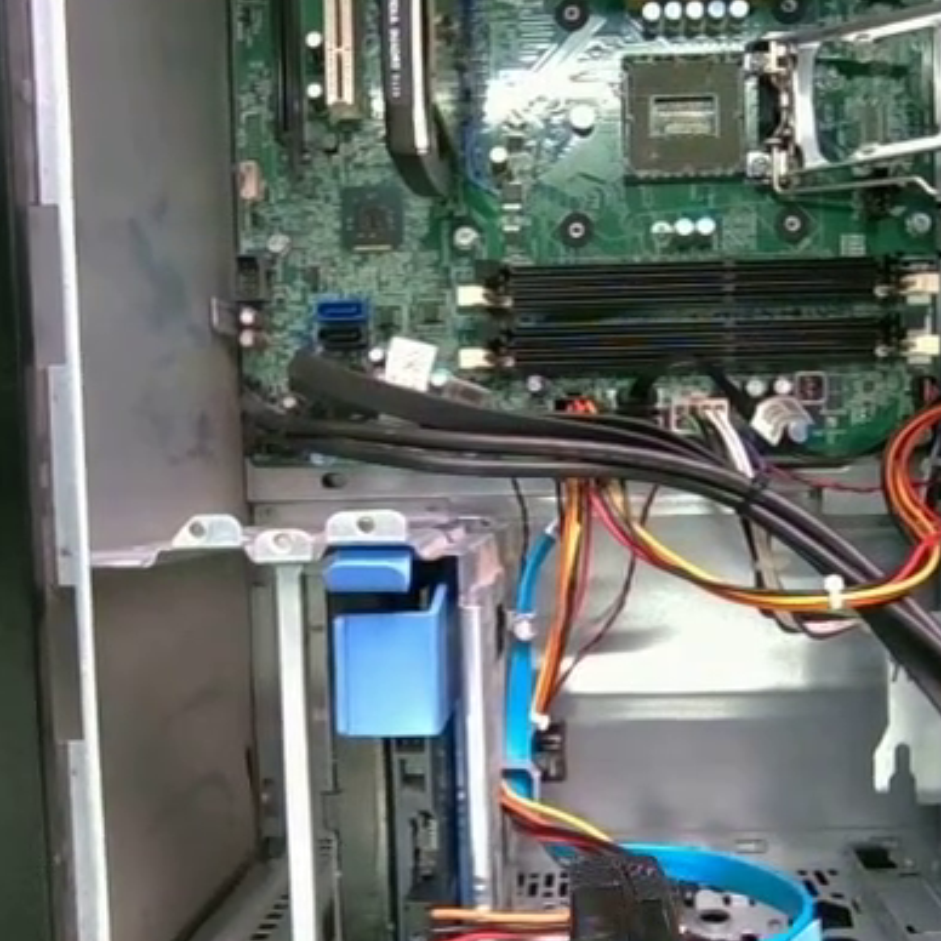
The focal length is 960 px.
From the image, the width of the blue bracket @ (391,626) is estimated at 2.5 centimeters.
In real life, the blue bracket @ (391,626) is about 4.0 centimeters long.
Measured from the camera, the farther of the blue bracket @ (391,626) and the green motherboard is the green motherboard.
